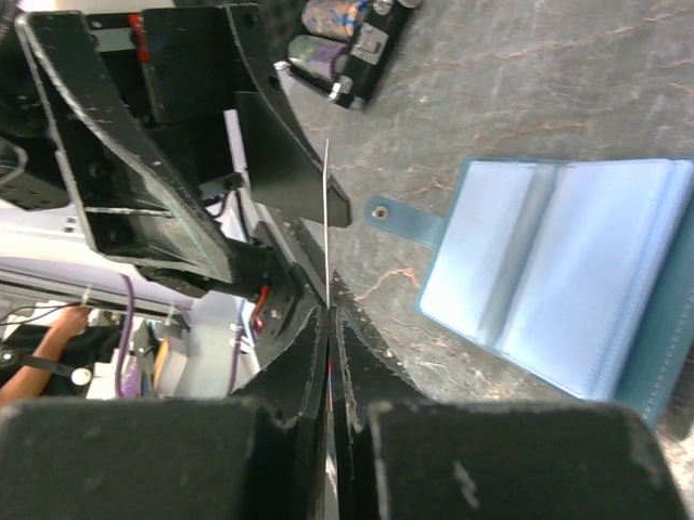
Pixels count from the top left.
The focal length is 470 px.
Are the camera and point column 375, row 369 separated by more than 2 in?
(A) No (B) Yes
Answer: B
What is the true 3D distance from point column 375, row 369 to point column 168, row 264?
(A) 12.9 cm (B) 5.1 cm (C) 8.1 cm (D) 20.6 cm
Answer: A
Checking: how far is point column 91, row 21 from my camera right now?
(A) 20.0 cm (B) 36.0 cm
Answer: A
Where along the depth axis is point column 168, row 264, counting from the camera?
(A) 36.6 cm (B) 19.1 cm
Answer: B
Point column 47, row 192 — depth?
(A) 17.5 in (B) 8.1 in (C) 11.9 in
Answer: C
